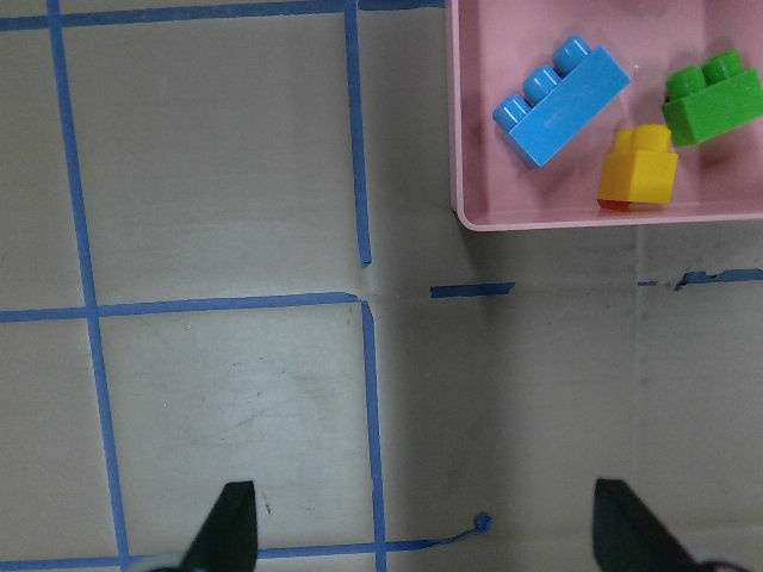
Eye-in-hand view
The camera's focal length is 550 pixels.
(1) Is the gap between the fingertips and the yellow block at (639, 166) smaller than 20 cm? Answer yes or no.
Solution: No
